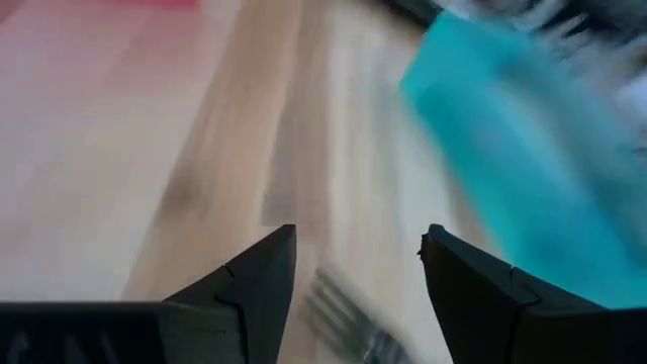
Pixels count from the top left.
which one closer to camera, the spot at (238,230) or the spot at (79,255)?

the spot at (79,255)

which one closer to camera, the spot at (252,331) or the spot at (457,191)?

the spot at (252,331)

